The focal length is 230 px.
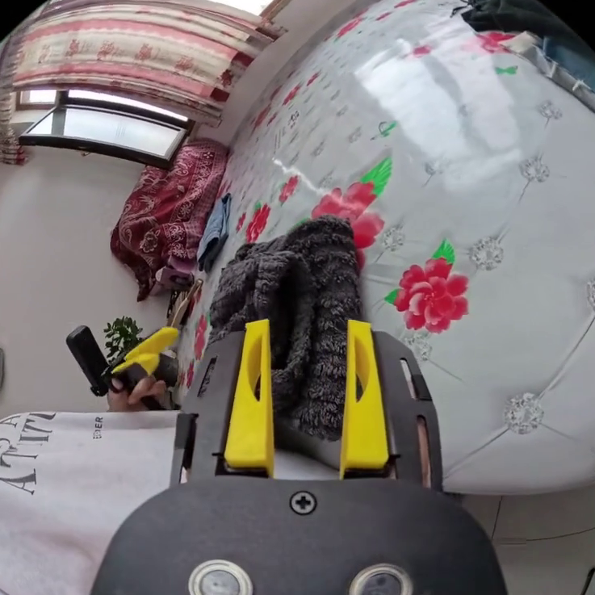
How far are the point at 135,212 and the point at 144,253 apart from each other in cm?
29.7

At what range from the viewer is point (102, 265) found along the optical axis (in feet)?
4.434

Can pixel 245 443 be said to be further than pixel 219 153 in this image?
No

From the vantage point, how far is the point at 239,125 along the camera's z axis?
1.512 meters

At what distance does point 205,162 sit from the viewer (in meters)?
1.503

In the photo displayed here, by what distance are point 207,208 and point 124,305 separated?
3.029 feet

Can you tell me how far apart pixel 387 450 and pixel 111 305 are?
73.96 inches

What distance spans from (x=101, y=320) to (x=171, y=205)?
3.064ft

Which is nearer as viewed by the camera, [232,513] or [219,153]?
[232,513]

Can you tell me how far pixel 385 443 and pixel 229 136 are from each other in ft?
6.992

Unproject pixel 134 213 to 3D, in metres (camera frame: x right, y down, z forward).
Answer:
(-1.081, -0.596, 1.258)

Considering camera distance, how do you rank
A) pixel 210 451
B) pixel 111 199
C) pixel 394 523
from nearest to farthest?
pixel 394 523
pixel 210 451
pixel 111 199

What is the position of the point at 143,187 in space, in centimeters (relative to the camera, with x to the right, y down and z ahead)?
(-108.7, -82.0, 132.7)

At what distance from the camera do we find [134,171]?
1556mm

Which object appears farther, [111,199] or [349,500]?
[111,199]

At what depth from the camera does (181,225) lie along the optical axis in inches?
51.65

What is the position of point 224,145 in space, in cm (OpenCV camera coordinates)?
(-58.7, -125.7, 160.9)

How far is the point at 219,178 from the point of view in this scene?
145.6cm

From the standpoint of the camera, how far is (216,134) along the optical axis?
1543 mm

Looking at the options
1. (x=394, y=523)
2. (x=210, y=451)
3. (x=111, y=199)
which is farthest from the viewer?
(x=111, y=199)

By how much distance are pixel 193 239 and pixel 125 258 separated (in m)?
0.652

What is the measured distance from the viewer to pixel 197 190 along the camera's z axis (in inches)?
55.27

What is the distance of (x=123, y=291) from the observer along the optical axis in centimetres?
142.1
